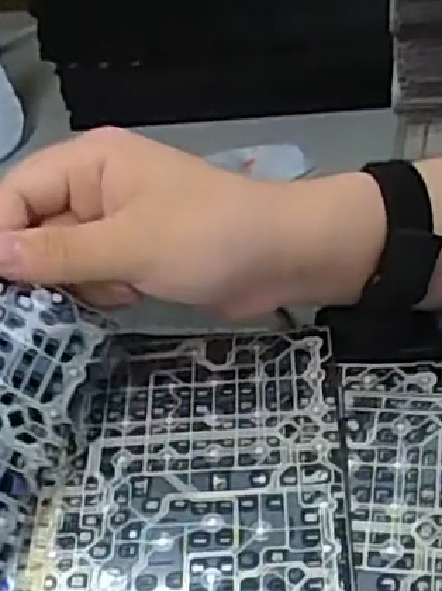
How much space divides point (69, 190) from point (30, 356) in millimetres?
67

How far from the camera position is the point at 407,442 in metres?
0.330

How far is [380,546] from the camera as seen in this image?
0.299 m

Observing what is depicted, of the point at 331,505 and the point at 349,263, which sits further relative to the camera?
the point at 349,263

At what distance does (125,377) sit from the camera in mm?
378

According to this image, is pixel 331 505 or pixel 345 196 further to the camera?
pixel 345 196

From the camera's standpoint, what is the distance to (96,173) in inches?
13.14

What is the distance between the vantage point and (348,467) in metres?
0.326

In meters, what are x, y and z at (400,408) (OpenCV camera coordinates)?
(0.076, 0.048, 0.344)

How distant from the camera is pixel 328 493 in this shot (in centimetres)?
31.9

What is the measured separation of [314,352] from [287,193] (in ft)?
0.243

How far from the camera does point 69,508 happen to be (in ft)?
1.077

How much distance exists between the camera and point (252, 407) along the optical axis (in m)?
0.354

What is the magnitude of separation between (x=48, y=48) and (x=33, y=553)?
1.346 feet

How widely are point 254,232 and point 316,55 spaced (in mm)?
291

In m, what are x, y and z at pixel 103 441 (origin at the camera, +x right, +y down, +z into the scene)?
(-0.049, 0.063, 0.351)

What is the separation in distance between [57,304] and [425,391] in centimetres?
15.9

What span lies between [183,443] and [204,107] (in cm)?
33.9

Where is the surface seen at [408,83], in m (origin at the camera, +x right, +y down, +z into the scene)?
(0.102, -0.112, 0.460)

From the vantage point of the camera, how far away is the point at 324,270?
34.9 centimetres
